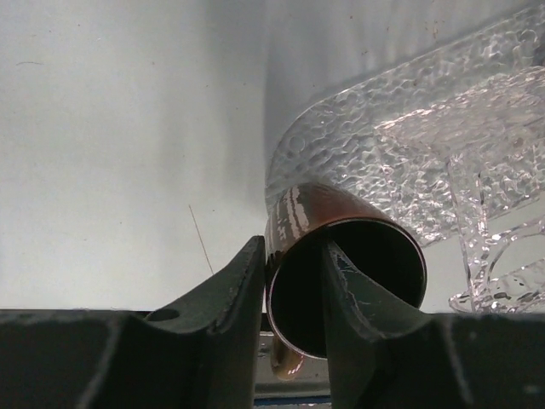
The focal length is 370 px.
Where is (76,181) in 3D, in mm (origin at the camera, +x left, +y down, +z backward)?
(107, -12, -207)

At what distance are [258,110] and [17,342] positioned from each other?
7.26 inches

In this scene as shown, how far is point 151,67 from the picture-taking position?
193 mm

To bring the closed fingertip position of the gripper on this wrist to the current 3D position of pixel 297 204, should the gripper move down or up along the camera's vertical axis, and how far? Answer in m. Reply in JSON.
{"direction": "up", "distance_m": 0.019}

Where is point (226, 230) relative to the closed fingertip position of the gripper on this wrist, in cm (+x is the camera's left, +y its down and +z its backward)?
(3.7, -0.3, -7.7)

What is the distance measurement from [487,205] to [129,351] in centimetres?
25.8

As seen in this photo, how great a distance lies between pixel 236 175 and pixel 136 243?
2.83 inches

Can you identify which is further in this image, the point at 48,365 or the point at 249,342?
the point at 249,342

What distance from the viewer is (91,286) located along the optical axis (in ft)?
0.747

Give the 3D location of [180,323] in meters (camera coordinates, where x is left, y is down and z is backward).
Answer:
(0.018, 0.023, -0.072)

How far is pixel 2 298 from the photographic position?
8.82 inches

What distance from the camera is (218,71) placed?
0.197 m

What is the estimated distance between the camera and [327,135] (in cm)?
21.4

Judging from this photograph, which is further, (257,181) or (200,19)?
(257,181)

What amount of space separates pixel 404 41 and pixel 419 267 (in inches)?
5.22

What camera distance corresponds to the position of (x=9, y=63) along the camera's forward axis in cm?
18.6

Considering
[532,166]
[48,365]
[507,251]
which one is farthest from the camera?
[507,251]

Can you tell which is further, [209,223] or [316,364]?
[316,364]

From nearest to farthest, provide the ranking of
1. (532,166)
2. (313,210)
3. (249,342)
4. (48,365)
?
(48,365), (249,342), (313,210), (532,166)

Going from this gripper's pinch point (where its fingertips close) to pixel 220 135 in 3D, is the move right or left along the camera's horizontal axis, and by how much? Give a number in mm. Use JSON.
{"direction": "left", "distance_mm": 38}

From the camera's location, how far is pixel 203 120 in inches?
8.06

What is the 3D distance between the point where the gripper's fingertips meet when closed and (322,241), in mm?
13

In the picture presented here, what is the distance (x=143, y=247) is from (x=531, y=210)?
263mm

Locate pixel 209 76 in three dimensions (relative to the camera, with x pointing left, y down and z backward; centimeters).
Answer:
(3.4, -6.8, -19.8)

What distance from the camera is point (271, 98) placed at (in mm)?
205

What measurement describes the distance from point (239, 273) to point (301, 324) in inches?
2.30

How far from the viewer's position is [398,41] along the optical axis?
0.665ft
